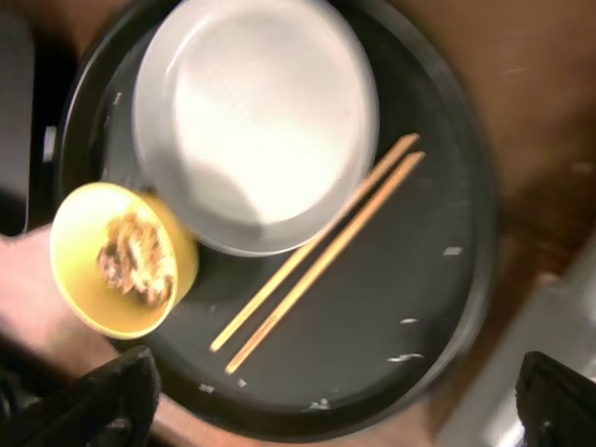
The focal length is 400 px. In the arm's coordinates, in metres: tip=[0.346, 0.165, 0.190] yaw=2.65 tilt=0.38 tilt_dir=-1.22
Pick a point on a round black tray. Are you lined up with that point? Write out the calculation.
Round black tray: at (395, 303)
Where the gripper would land: (417, 224)
Gap right in the image ≈ -0.014 m
Gap up in the image ≈ -0.059 m
Image right, in the arm's axes = (cos(yaw), sin(yaw)) = (cos(2.65), sin(2.65)) = (-0.882, 0.472)
Image up, in the arm's axes = (-sin(yaw), cos(yaw)) = (-0.472, -0.882)
Move = gap right · image right + gap up · image up = -0.014 · (-0.882, 0.472) + (-0.059) · (-0.472, -0.882) = (0.040, 0.045) m
Goal = tip + move = (0.346, 0.165) + (0.040, 0.045) = (0.386, 0.210) m
Distance to move = √(0.040² + 0.045²) = 0.060 m
Lined up (within 0.02 m)? 0.060 ≥ 0.02, so no
